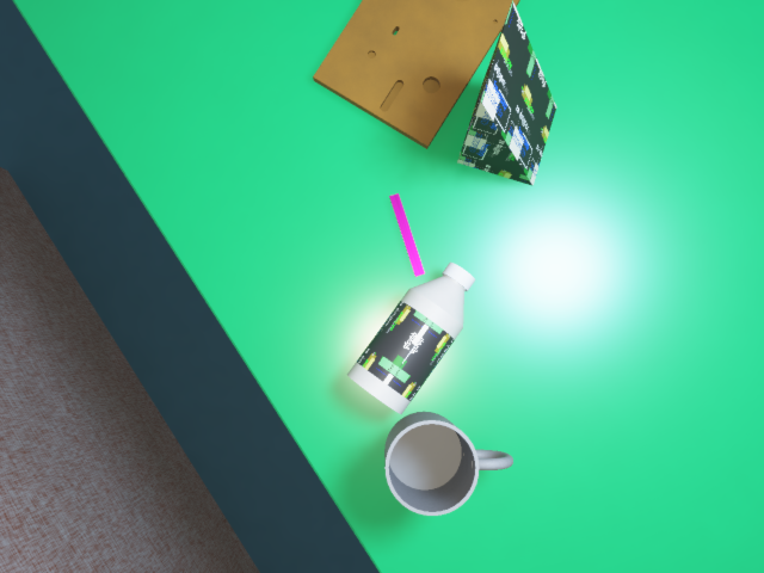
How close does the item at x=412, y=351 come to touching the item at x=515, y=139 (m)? 0.10
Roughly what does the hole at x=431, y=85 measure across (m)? 0.02
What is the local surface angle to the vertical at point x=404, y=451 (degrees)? 90
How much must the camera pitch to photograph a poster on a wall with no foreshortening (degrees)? 84
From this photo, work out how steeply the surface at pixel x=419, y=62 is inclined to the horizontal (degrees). 0
